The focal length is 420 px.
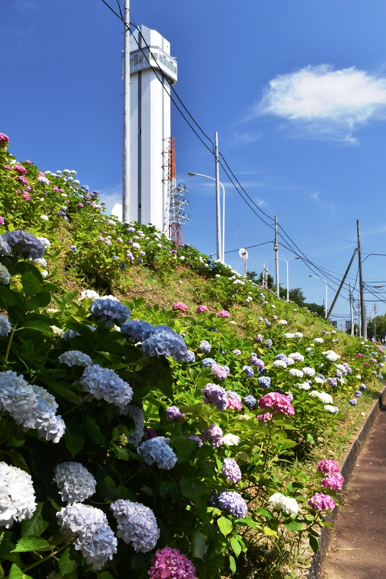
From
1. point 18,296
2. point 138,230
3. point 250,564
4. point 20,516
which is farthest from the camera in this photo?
point 138,230

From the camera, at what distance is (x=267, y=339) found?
5773 mm

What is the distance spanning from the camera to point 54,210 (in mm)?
6895

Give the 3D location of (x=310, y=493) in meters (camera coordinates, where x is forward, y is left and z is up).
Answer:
(3.16, -0.88, -1.54)

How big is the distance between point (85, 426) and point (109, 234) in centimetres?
574

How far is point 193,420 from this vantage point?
2.44 metres

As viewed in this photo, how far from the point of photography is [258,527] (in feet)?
7.90

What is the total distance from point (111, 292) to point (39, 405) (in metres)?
4.66

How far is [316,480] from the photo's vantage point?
345cm

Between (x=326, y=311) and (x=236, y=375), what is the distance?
50536mm

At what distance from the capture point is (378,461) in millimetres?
5711

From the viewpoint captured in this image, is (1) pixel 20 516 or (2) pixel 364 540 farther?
(2) pixel 364 540

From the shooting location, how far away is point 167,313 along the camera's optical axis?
11.4 feet

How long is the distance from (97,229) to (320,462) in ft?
16.8

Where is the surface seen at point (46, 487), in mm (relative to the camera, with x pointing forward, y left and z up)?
(1292, 451, -612)

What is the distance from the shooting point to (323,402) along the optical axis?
14.1ft

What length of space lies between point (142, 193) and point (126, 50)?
40098mm

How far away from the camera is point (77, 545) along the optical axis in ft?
3.76

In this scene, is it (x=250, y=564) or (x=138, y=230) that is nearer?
(x=250, y=564)

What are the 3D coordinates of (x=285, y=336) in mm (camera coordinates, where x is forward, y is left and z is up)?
(6621, -1464, -740)

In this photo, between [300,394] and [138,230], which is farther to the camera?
[138,230]

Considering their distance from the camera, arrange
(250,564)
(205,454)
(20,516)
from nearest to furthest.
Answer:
(20,516), (205,454), (250,564)

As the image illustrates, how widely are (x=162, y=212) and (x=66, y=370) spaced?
165 ft
